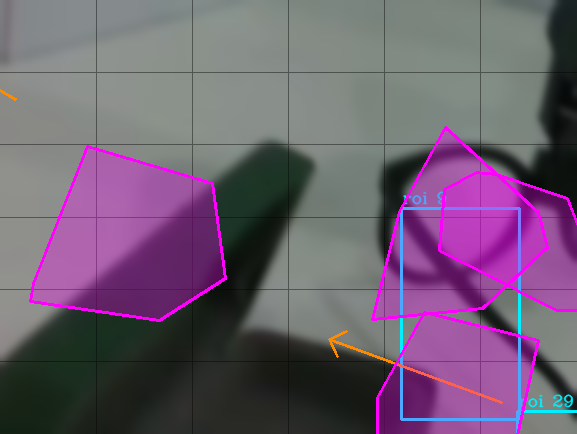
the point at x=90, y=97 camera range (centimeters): 65.6
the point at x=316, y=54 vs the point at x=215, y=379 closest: point at x=215, y=379
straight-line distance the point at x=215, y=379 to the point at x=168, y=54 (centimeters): 35.0
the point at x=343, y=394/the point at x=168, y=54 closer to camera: point at x=343, y=394
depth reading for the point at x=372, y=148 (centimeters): 64.0
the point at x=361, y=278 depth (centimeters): 50.9
